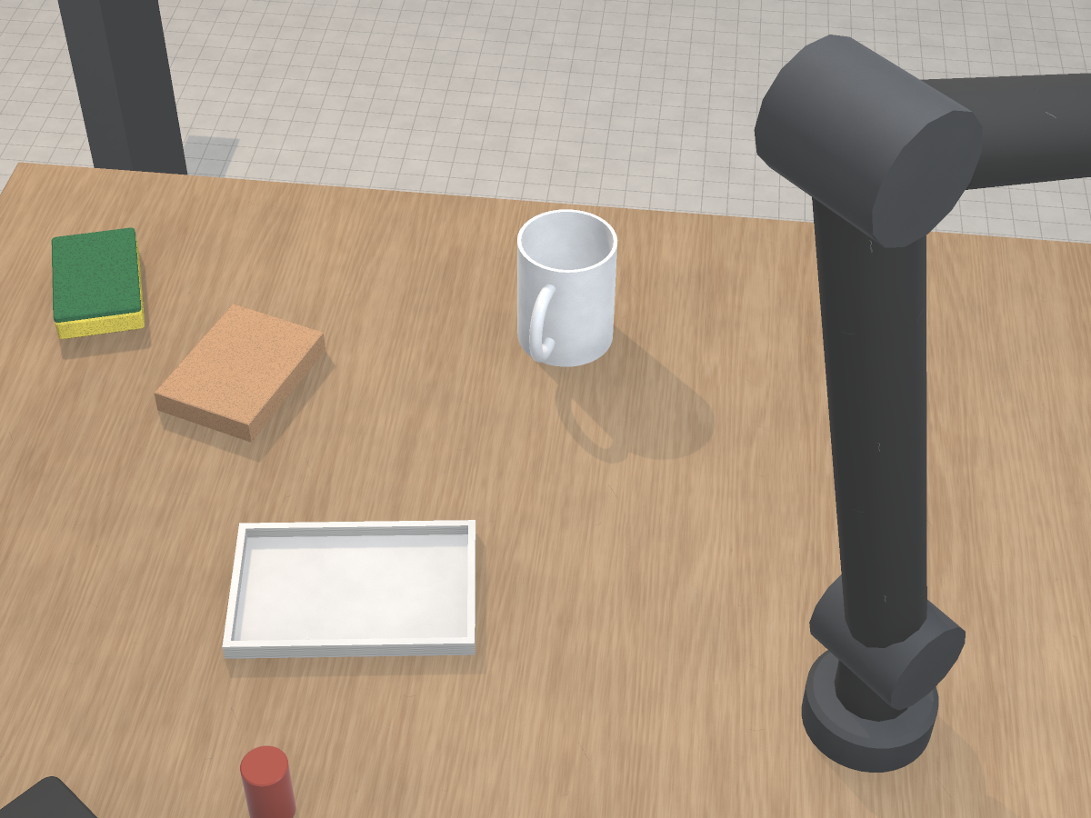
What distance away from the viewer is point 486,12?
3521 millimetres

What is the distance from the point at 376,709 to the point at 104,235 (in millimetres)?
535

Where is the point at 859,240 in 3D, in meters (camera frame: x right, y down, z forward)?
(0.136, -0.073, 0.738)

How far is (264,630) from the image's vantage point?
1.168 m

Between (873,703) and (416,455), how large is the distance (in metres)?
0.406

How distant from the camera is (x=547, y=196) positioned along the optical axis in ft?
10.094

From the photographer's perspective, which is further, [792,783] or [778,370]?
[778,370]

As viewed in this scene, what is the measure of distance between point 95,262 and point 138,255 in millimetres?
44

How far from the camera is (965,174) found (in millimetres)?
719

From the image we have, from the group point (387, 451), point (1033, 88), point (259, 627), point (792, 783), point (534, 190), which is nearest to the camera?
point (1033, 88)

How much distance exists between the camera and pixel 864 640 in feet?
3.364

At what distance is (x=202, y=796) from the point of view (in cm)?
107.7

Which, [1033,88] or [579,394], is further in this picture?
[579,394]

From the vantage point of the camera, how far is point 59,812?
1.055 meters

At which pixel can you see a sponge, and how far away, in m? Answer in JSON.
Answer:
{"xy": [96, 284], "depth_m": 1.395}

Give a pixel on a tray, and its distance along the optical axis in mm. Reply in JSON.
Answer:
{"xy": [352, 590], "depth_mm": 1194}

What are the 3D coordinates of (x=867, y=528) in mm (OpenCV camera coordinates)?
(175, 65, 922)

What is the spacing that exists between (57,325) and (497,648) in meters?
0.476

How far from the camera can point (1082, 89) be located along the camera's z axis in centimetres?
78.6
